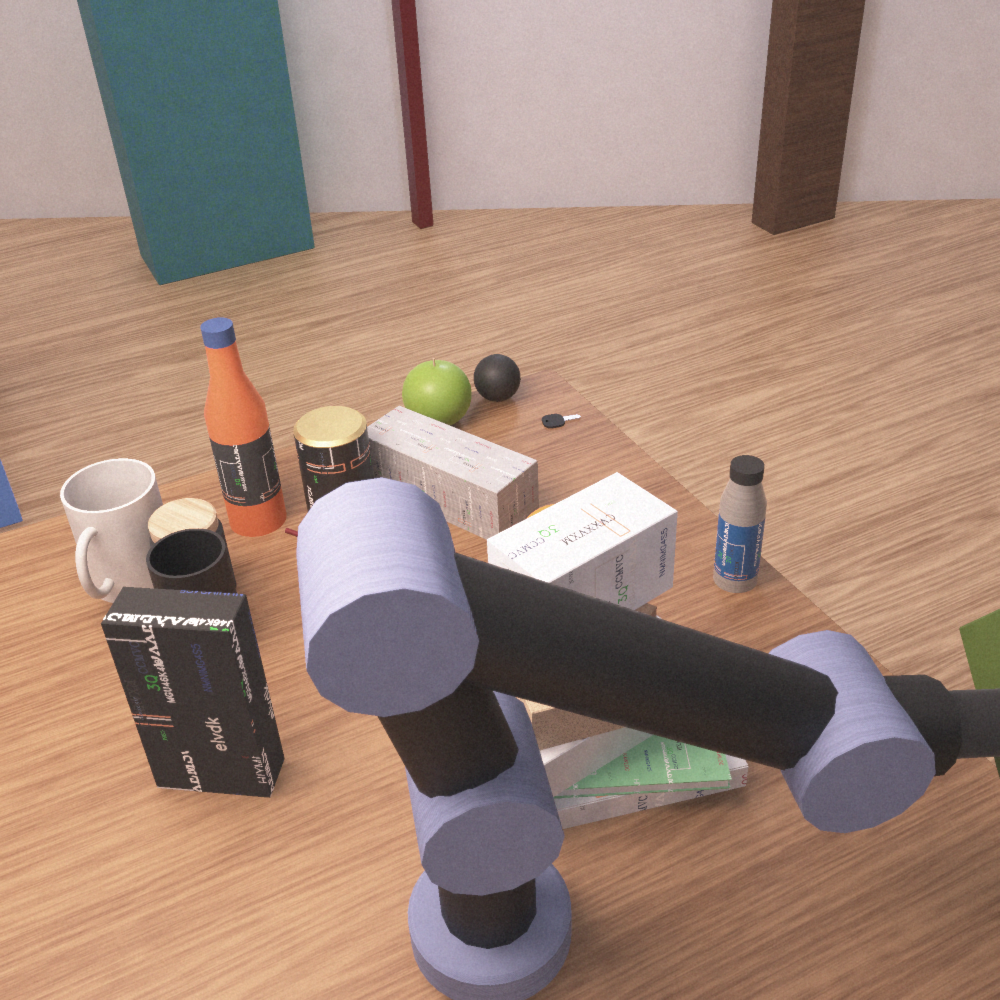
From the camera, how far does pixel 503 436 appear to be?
1314 mm

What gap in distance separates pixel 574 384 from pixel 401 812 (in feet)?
6.250

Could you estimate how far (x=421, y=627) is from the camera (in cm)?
56.0

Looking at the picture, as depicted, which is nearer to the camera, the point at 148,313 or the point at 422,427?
the point at 422,427

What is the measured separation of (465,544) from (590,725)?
35.7 cm

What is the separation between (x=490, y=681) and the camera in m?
0.611

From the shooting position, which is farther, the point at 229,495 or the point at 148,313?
the point at 148,313

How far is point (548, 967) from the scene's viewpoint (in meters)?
0.760

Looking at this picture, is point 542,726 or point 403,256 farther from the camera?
point 403,256

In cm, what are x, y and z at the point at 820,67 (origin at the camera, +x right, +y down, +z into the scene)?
(86.8, -117.1, 308.4)

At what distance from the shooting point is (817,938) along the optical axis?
0.794 meters

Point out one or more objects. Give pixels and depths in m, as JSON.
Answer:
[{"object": "box", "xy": [596, 544], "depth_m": 0.785}, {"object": "bottle", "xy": [740, 526], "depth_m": 1.035}]

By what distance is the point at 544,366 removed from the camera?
2.783 meters

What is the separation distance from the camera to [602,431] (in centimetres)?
131.4

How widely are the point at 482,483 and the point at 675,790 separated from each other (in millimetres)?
382

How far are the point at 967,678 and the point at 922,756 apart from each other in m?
1.336

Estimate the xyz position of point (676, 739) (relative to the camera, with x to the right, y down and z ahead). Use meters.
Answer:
(0.104, 0.141, 0.673)

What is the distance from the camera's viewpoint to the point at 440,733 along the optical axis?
0.627 metres
